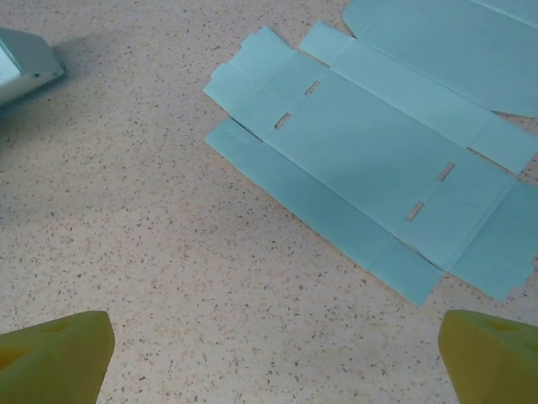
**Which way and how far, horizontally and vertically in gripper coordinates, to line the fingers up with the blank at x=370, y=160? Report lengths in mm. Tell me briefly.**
It's 86 millimetres right and 21 millimetres down.

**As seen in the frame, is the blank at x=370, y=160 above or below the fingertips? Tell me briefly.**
The blank at x=370, y=160 appears above the fingertips in the frame.

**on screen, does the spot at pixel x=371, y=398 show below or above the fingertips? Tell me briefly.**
The spot at pixel x=371, y=398 appears below the fingertips in the picture.

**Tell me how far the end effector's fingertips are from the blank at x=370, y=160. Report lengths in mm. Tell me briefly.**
Around 229 millimetres to the blank at x=370, y=160.

